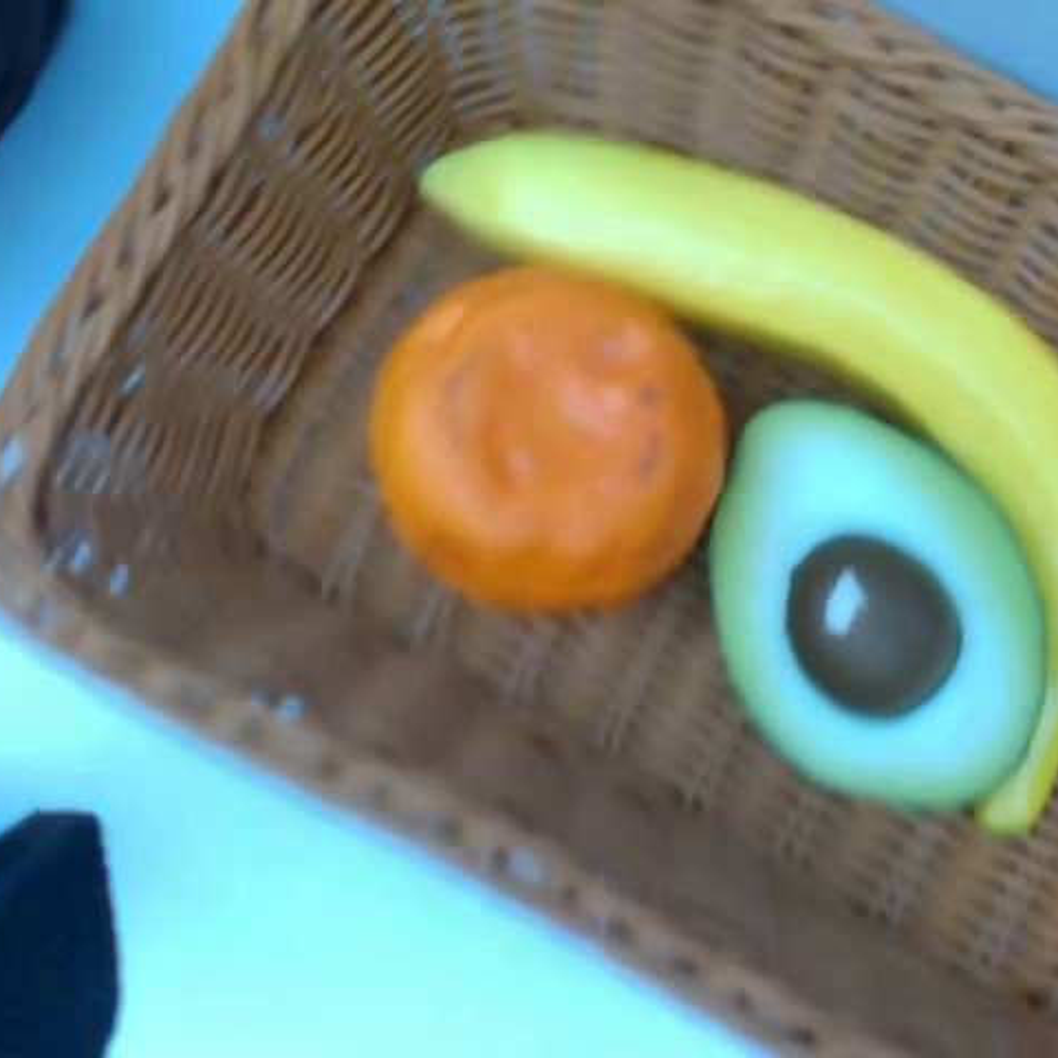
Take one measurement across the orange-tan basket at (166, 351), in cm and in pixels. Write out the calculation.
Physical size ≈ 18.7 cm
Edge pixels: (498, 887), (962, 58)
Apparent size = sqrt((962 - 498)^2 + (887 - 58)^2) = 950 px
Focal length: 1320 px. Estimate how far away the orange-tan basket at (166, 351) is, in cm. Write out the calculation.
Depth = focal length * physical size / apparent size = 1320 * 18.7 / 950 = 26.0 cm
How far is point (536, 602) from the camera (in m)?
0.264
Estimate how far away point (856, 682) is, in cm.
26.1
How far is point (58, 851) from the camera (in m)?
0.106
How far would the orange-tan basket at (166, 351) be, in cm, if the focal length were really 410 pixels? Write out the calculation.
Depth = focal length * physical size / apparent size = 410 * 18.7 / 950 = 8.1 cm
